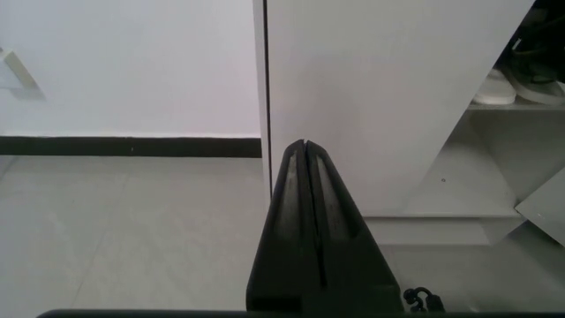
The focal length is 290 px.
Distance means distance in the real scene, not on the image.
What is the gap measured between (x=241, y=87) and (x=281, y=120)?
281 mm

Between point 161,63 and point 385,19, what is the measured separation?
44.3 centimetres

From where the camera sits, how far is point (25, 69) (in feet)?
1.829

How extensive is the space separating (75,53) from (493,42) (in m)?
0.654

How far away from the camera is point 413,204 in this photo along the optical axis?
1.669 ft

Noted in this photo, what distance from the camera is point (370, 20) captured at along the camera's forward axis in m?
0.247

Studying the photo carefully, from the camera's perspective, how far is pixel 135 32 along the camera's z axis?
0.505 meters

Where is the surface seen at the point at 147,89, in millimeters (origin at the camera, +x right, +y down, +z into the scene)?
(-275, -149, 588)

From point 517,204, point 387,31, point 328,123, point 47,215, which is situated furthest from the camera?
point 47,215

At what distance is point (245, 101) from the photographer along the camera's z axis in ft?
1.979

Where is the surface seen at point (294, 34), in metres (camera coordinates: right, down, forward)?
(0.012, -0.114, 0.254)

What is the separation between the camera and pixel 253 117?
63.1 centimetres

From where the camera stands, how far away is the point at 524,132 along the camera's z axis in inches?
19.41

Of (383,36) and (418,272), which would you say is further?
(418,272)

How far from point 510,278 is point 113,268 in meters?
0.799

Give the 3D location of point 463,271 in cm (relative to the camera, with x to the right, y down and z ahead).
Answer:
(37.4, 22.6, 57.6)

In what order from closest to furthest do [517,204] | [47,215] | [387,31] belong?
[387,31]
[517,204]
[47,215]

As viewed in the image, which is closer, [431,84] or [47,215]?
[431,84]

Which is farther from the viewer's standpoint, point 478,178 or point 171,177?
point 171,177

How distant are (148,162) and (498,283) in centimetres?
82.1

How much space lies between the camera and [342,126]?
0.338 meters

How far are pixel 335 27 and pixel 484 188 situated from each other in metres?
0.467

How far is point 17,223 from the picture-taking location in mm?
617
